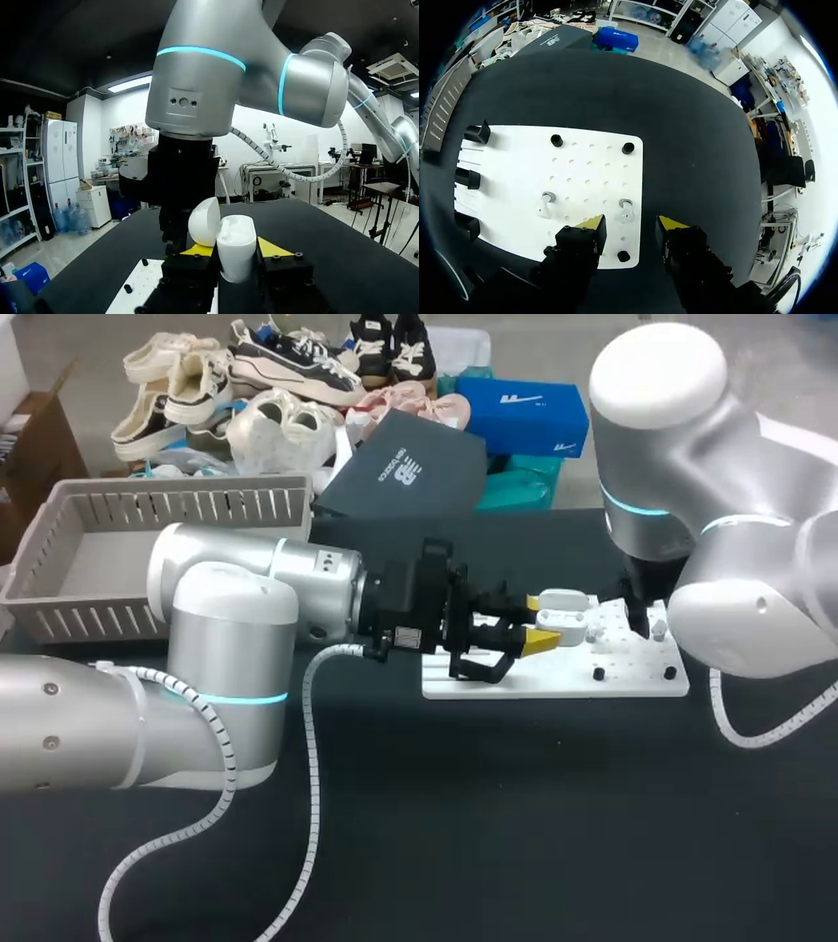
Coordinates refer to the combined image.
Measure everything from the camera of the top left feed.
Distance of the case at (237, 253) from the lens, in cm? 10 cm
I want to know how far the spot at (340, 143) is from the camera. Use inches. 109 in
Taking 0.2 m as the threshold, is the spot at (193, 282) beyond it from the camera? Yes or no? no
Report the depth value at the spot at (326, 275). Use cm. 17 cm
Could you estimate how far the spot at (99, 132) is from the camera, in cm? 331 cm
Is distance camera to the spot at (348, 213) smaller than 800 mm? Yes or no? no
